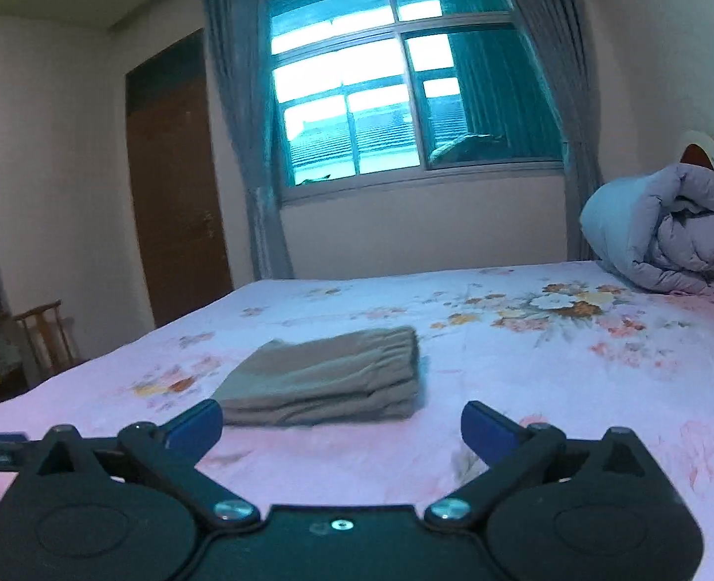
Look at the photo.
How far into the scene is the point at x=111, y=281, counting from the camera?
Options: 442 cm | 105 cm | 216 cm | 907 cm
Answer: 216 cm
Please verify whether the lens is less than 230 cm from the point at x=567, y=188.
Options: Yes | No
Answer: Yes
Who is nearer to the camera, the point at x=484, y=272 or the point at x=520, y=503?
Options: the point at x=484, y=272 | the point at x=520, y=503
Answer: the point at x=520, y=503
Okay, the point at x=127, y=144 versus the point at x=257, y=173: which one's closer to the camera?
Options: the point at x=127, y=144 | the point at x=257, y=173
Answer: the point at x=257, y=173
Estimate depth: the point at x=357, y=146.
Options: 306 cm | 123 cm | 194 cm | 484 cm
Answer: 194 cm
